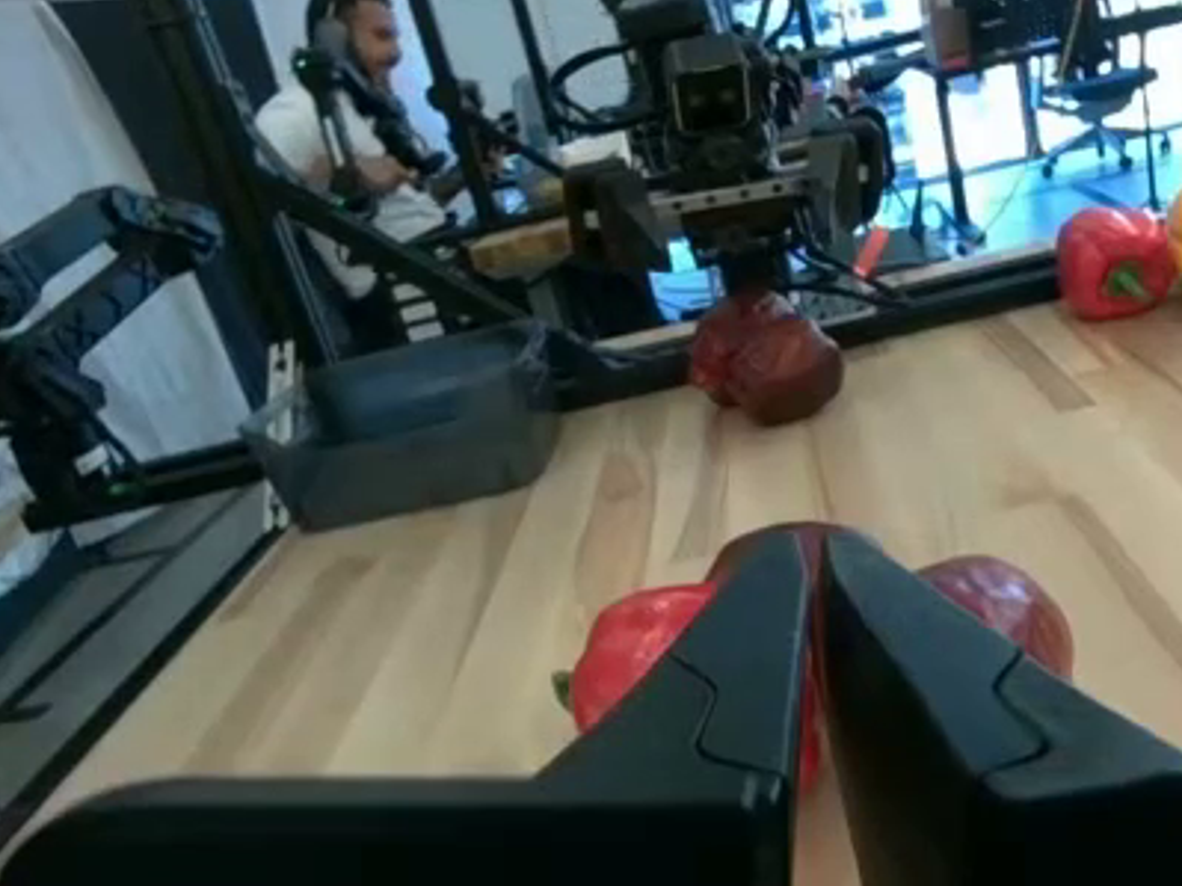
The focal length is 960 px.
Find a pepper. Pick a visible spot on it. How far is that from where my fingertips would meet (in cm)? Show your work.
Where the fingertips would meet: at (828, 589), depth ~ 10.9 cm
Pepper: at (1112, 238), depth ~ 66.9 cm
Forward = object depth - fingertip depth = 66.9 - 10.9 = 56.0 cm
Right of the fingertips ~ 25.3 cm
Down from the fingertips ~ -14.9 cm
Distance = sqrt(forward**2 + right**2 + down**2) = sqrt(56.0**2 + 25.3**2 + (-14.9)**2) = 63.2 cm
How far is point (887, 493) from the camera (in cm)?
52.2
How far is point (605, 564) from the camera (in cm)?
52.1
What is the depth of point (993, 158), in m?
4.06
